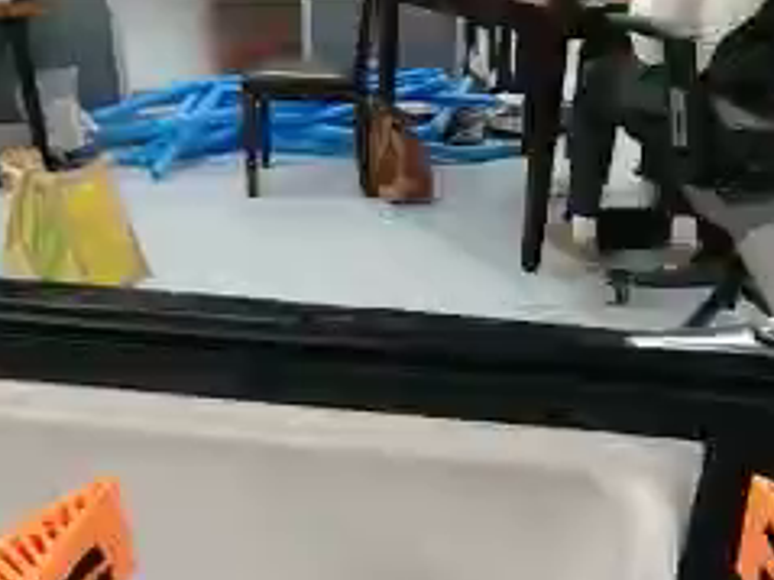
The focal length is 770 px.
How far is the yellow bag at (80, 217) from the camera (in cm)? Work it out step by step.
Actual size ~ 33.3 cm
Edge pixels: (8, 217), (127, 217)
Size in the image = 127 - 8 = 119 px
Distance from the camera = focal length * actual size / size in the image = 770 * 33.3 / 119 = 215.5 cm
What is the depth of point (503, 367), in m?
0.266
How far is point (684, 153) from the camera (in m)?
1.866
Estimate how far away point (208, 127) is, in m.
3.342
